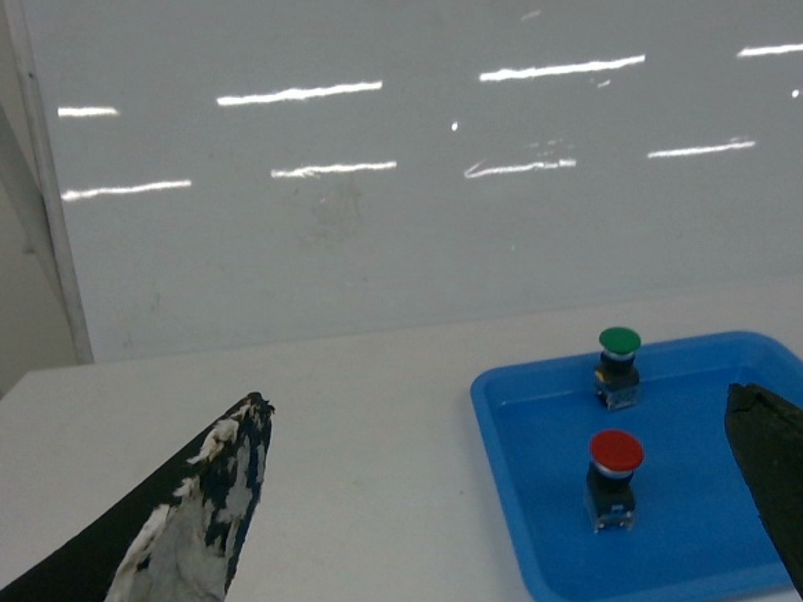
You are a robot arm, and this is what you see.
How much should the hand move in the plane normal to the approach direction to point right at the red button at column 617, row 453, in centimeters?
Right by 11.0cm / down by 23.4cm.
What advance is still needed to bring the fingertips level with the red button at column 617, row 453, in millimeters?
201mm.
